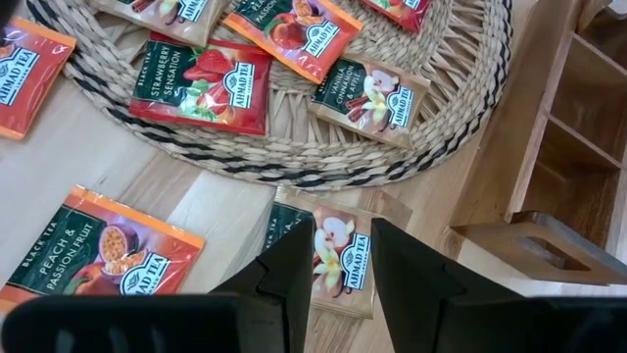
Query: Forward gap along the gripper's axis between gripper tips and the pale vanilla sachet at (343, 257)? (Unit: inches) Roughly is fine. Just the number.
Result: 3
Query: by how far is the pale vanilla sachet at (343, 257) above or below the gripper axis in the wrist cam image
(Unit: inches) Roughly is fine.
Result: 2 down
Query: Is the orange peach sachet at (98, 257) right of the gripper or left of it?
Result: left
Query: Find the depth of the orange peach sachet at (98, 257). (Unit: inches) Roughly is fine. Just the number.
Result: 6
